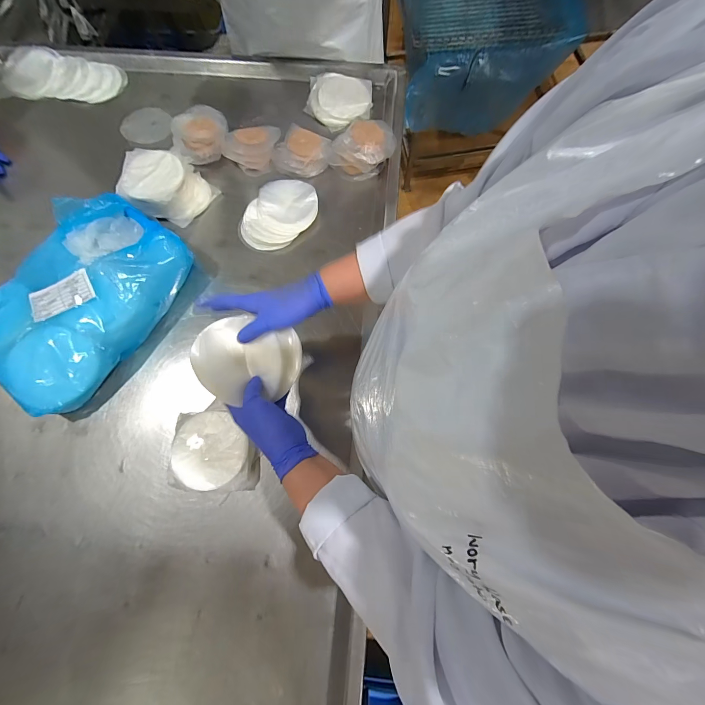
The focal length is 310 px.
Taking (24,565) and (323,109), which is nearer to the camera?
(24,565)

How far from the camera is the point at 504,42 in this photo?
1.102m

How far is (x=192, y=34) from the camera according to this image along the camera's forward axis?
68.26 inches

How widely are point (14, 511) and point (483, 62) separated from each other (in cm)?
177.1

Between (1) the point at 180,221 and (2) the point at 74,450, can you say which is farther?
(1) the point at 180,221

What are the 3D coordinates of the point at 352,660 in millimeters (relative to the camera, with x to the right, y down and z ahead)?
(0, 624, 631)

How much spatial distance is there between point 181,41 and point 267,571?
2.555m

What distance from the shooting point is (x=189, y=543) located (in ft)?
1.693

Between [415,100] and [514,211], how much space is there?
49.85 inches

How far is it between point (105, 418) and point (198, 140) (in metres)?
0.623

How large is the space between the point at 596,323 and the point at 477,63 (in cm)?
145.1

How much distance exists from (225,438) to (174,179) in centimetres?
53.8

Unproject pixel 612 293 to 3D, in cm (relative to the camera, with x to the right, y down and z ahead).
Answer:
(10.9, -2.5, 13.0)

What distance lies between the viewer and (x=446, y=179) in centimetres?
163.8

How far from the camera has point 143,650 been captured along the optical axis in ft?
1.551

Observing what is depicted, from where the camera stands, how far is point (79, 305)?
548 mm

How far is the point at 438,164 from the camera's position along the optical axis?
5.225 feet

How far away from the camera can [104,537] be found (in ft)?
1.707

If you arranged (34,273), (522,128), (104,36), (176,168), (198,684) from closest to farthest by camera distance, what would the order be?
(522,128) → (198,684) → (34,273) → (176,168) → (104,36)

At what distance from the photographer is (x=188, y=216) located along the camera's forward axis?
2.283 ft

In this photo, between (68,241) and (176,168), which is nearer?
(68,241)

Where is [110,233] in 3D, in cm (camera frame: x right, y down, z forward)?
(-48.1, -23.6, 61.8)

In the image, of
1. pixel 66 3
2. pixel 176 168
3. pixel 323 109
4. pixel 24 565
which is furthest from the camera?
pixel 66 3
